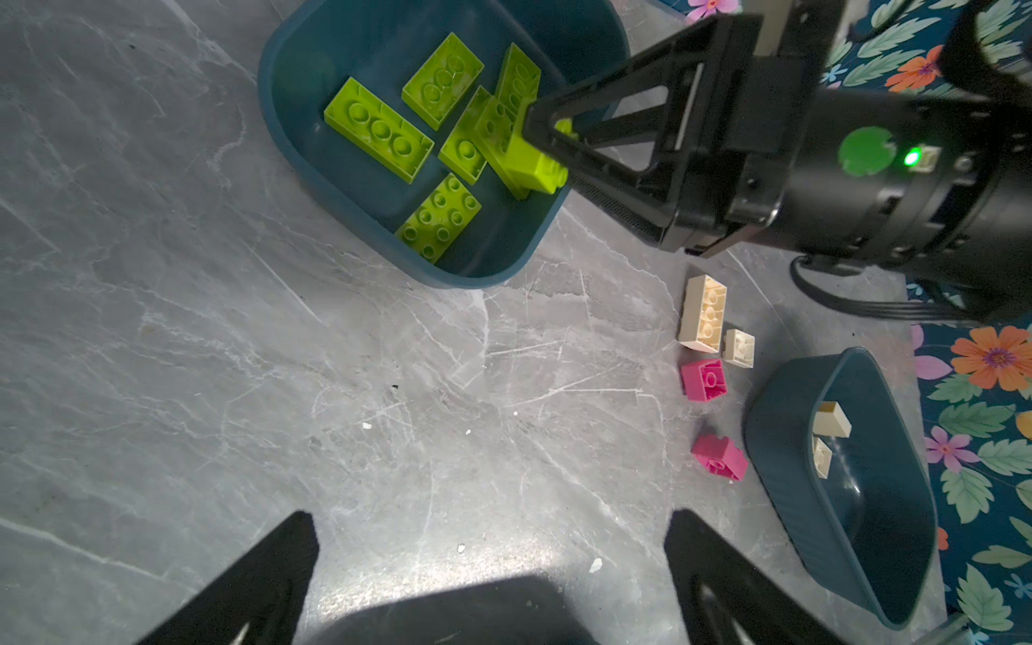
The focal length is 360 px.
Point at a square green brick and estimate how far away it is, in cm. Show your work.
Pixel: (449, 209)
Opposite edges: (422, 203), (458, 234)
Size in pixels = √((458 - 422)² + (234 - 203)²) = 48 px
Physical size ≈ 3.1 cm
Distance from the camera = focal length × physical size / size in pixels = 360 × 3.1 / 48 = 23.2 cm
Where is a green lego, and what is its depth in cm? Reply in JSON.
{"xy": [356, 113], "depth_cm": 23.8}
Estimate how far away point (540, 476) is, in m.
0.279
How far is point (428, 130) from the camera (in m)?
0.264
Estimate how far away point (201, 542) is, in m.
0.194
